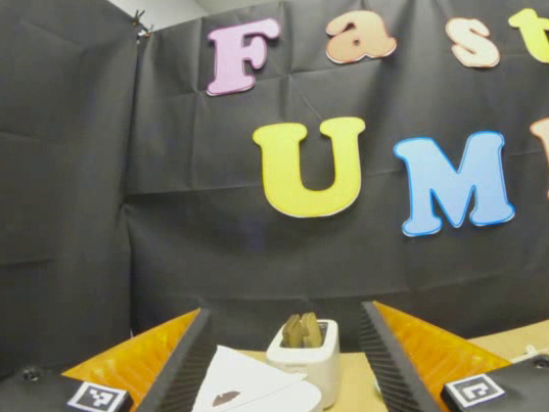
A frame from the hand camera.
Query: How far back from the lens is the spot at pixel (x=414, y=259) (cm)? Just the number.
Result: 84.1
Query: From the spot at pixel (x=157, y=0), how far is the spot at pixel (x=501, y=282) (cm)? Just the number.
Result: 309.4
Query: I want to know how far the spot at pixel (x=546, y=280) is from the camera. Report lengths in cm. Just the number.
Result: 65.6
